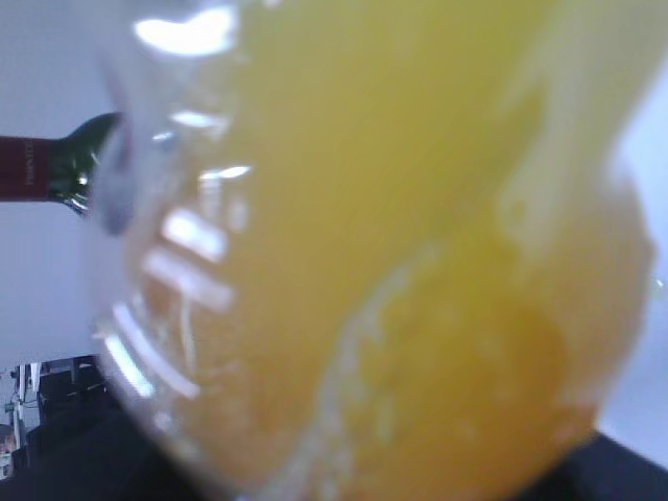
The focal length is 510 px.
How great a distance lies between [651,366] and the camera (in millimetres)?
197

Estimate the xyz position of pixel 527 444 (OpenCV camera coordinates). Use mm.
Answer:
(28, 31, 76)

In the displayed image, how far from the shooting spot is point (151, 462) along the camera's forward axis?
7.0 centimetres

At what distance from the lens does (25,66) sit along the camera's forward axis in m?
0.370

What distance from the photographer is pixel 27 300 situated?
1.604ft

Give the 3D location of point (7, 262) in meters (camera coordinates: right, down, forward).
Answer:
(-0.292, 0.024, 0.459)

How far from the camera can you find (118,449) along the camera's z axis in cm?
7.3

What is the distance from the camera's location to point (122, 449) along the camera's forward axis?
0.073 meters

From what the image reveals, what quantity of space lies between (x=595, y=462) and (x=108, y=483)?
2.49 inches

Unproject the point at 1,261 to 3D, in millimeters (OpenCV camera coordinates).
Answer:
(-296, 22, 456)

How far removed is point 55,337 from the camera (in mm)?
527

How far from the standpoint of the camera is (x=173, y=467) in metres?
0.076

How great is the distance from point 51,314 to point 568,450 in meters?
0.540

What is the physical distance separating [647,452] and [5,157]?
31.3 centimetres

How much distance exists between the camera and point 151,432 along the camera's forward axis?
0.078 metres
